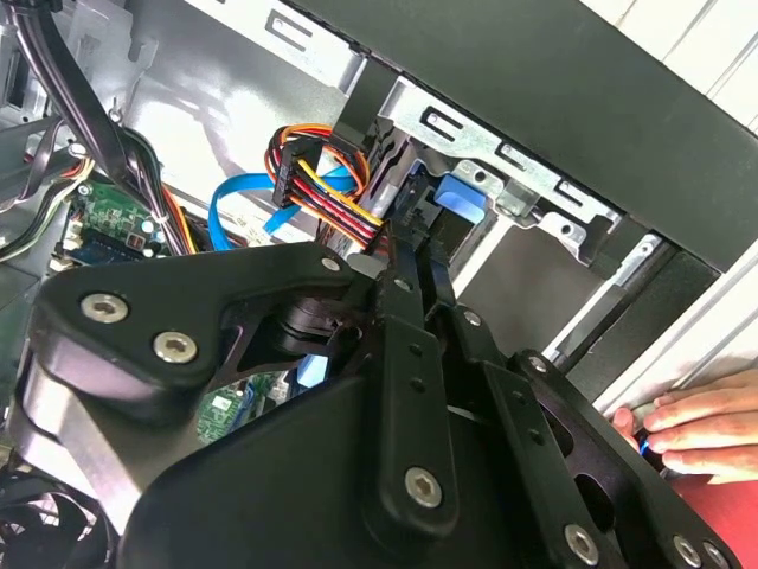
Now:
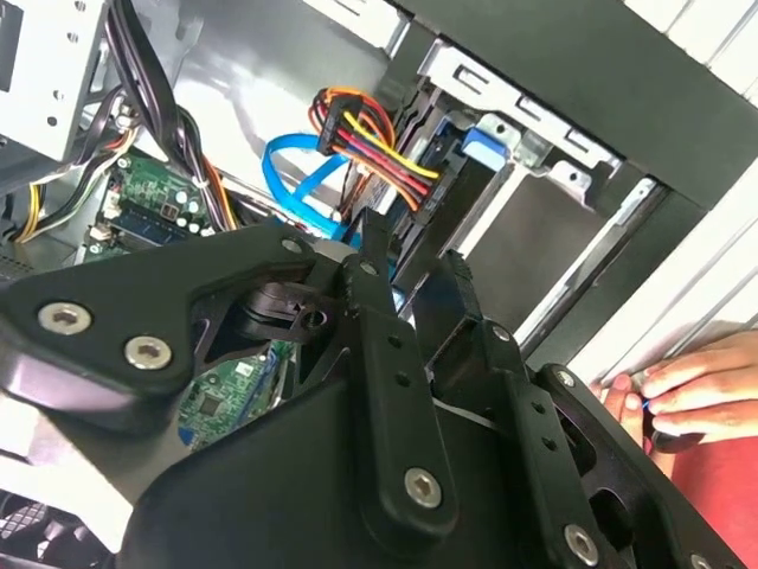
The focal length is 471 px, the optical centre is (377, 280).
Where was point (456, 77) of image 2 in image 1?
[424, 121]
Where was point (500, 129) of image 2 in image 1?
[479, 177]
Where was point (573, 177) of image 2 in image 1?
[566, 229]
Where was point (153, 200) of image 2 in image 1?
[118, 229]
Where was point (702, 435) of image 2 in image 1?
[712, 476]
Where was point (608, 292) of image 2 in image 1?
[604, 361]
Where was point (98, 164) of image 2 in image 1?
[57, 191]
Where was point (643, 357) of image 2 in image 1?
[647, 390]
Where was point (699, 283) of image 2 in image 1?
[707, 315]
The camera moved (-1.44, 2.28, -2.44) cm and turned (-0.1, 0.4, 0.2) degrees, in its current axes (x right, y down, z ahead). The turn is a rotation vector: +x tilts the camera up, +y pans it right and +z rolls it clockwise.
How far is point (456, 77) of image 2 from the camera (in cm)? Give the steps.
Match in image 1: (424, 121)
Lens distortion: small
With the camera's turn undone = (424, 121) rotated by (0.1, -0.4, -0.2) degrees = (420, 120)
Shift in y = 120 − 77 = 43 px
Pixels from centre = 120 − 280 = -160 px
Depth = (focal length × move down − pixels from centre × move ahead) ÷ shift = (471 × 2.28 − (-160) × (-2.44)) ÷ 43 = (1073.88 − 390.4) ÷ 43 = 683.48 ÷ 43 = 15.9 cm
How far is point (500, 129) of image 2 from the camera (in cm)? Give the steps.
Match in image 1: (479, 177)
Lens distortion: small
With the camera's turn undone = (479, 177) rotated by (0.1, -0.4, -0.2) degrees = (475, 176)
Shift in y = 176 − 129 = 47 px
Pixels from centre = 176 − 280 = -104 px
Depth = (focal length × move down − pixels from centre × move ahead) ÷ shift = (471 × 2.28 − (-104) × (-2.44)) ÷ 47 = (1073.88 − 253.76) ÷ 47 = 820.12 ÷ 47 = 17.4 cm
